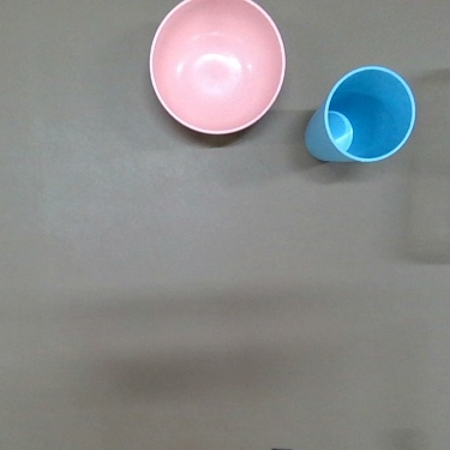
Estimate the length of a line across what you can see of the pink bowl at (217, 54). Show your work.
Real span ~ 13.5 cm
Edges: (150, 67), (285, 67)
Apparent span = 285 - 150 = 135 px
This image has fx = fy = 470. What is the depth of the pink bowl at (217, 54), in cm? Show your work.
Depth = focal length * real span / apparent span = 470 * 13.5 / 135 = 47.0 cm
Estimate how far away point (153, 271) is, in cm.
54.1
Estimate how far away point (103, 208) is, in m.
0.530
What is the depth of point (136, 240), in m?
0.535
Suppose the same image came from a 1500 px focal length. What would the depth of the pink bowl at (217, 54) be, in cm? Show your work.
Depth = focal length * real span / apparent span = 1500 * 13.5 / 135 = 150.0 cm
